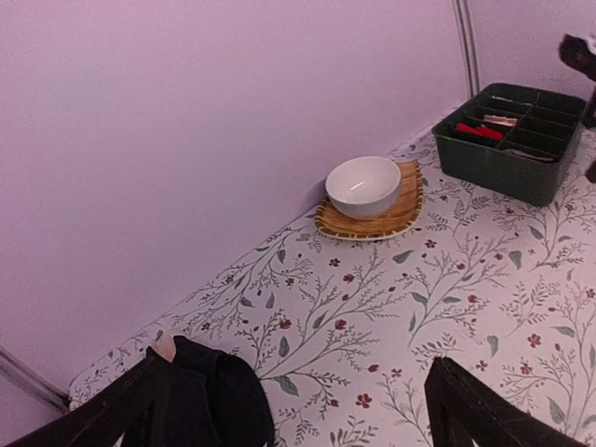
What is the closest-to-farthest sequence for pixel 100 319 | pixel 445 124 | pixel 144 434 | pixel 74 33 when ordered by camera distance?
1. pixel 144 434
2. pixel 74 33
3. pixel 100 319
4. pixel 445 124

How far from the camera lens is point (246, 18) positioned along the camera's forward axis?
0.40 meters

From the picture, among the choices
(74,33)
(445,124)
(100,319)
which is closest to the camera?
(74,33)

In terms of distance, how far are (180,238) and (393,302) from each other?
0.32m

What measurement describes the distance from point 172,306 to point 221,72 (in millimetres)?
383

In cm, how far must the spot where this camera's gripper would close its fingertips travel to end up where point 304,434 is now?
25.3

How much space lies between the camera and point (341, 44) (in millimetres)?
495

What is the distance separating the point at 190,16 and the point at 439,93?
1.927ft

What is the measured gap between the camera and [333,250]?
48.1 cm

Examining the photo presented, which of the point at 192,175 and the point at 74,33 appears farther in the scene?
the point at 192,175

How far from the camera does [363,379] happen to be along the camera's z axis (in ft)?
1.01

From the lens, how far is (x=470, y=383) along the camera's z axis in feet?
0.23

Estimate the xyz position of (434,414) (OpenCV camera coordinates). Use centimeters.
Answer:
(4.5, 6.4, 8.3)

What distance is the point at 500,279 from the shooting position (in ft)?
1.09

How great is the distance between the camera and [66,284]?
38.5 centimetres

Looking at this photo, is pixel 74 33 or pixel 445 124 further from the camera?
pixel 445 124

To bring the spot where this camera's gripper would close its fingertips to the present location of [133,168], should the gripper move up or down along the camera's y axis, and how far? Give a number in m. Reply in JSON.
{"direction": "up", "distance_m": 0.122}

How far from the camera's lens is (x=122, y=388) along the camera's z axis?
0.07 metres

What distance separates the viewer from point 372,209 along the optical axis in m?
0.44

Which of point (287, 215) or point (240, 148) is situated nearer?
point (240, 148)

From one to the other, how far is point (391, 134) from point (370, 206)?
27.5cm

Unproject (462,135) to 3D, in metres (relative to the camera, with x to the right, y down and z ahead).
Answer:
(0.298, -0.149, 0.502)

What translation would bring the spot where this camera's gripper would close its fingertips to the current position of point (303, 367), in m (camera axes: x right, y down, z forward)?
(0.009, 0.122, 0.251)

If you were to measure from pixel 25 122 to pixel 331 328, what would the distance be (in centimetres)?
47.3

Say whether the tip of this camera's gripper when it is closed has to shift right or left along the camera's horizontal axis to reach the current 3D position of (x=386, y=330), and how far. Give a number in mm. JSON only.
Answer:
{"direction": "right", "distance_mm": 106}

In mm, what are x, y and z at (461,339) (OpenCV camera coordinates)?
(183, 132, 300)

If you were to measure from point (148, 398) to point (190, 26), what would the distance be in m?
0.44
